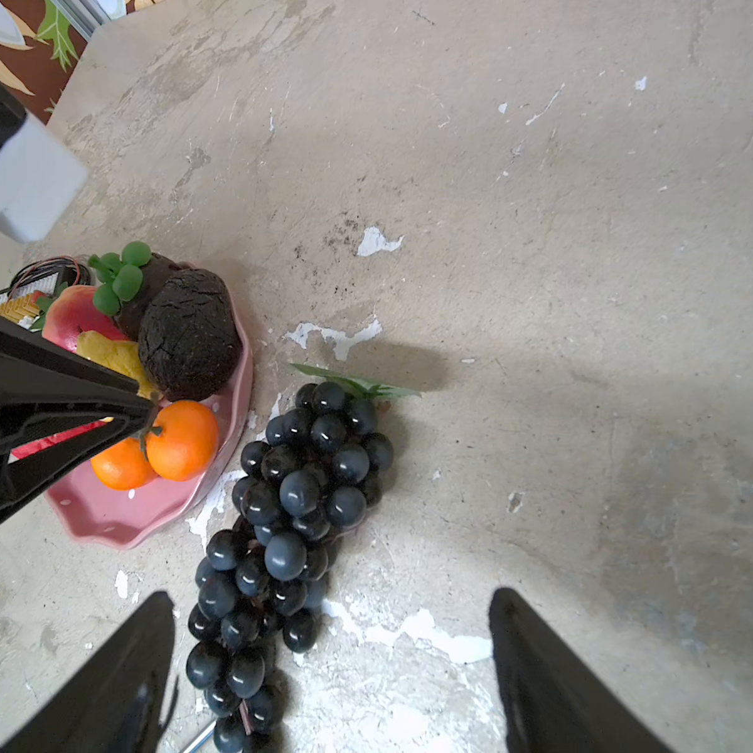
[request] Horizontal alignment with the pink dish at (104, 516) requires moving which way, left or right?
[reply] Left
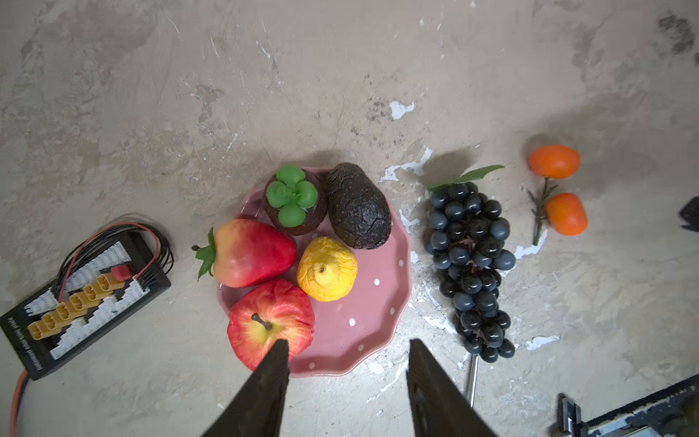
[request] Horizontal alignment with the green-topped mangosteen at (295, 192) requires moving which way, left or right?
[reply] Left
